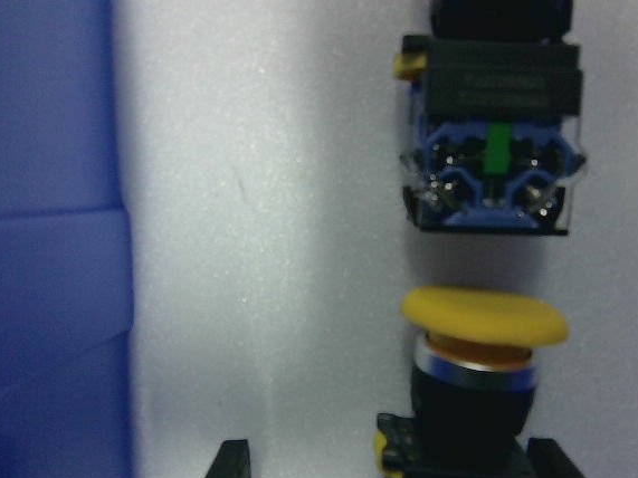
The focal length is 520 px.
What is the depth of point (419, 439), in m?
0.135
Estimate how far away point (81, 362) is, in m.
0.144
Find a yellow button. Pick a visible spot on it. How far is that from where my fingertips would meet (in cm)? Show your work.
Where the fingertips would meet: pixel (393, 455), depth ≈ 16.0 cm
Yellow button: pixel (486, 317), depth ≈ 12.8 cm
Forward = object depth - fingertip depth = 12.8 - 16.0 = -3.2 cm
Right of the fingertips ≈ 2.1 cm
Down from the fingertips ≈ -4.6 cm
Total distance = sqrt(forward^2 + right^2 + down^2) = sqrt((-3.2)^2 + 2.1^2 + (-4.6)^2) = 6.0 cm
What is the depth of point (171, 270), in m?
0.163
